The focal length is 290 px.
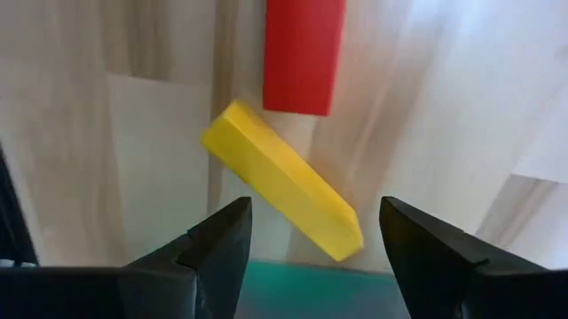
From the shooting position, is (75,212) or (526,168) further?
(75,212)

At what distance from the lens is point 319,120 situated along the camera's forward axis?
12.0 centimetres

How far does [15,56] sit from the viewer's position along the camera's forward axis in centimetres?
11.4

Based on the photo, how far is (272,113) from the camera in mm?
120

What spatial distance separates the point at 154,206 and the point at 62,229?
58mm

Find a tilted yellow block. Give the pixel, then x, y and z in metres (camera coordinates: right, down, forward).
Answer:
(283, 180), at (-0.001, 0.007, 0.105)

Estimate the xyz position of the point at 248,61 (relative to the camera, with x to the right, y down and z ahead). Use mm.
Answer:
(-15, -38, 111)

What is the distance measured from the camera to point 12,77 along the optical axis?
11.8 cm

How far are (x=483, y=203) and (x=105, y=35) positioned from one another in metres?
0.18

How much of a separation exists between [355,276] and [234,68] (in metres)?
0.12

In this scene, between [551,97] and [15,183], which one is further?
[15,183]

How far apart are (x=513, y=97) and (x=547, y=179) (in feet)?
0.15

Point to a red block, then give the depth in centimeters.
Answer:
(303, 55), 9.5 centimeters

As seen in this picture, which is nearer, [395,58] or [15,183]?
[395,58]

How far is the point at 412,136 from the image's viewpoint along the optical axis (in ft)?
0.40

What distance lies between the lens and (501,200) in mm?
133

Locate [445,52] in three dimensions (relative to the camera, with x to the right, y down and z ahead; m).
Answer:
(0.058, -0.040, 0.106)

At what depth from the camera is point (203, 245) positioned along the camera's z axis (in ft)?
0.23

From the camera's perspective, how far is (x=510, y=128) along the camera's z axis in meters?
0.12
